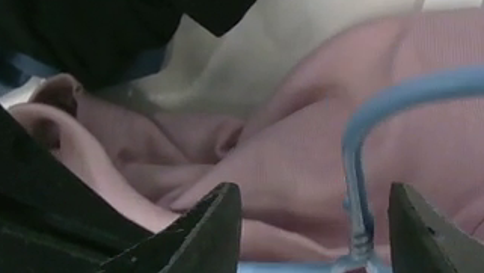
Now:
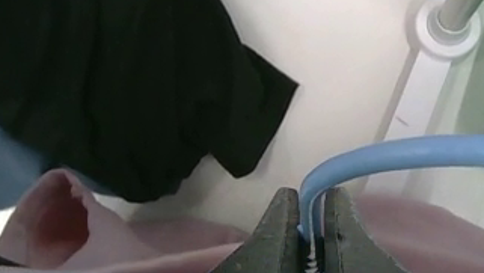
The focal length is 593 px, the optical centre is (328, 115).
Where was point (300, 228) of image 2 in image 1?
on the gripper
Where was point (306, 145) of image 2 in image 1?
out of view
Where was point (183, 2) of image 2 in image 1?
out of view
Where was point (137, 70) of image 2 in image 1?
out of view
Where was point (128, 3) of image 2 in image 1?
out of view
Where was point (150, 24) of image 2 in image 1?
out of view
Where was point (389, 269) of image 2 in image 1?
on the gripper
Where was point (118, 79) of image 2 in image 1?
out of view
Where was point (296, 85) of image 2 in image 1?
out of view
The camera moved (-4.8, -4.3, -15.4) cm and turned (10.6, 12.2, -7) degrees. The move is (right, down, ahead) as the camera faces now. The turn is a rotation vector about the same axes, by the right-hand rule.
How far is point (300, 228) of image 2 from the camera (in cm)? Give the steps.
In image 1: it moves with the camera, so can't triangulate
Depth: about 11.4 cm
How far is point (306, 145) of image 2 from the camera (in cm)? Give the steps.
In image 1: out of view, so can't triangulate
Depth: about 49.1 cm
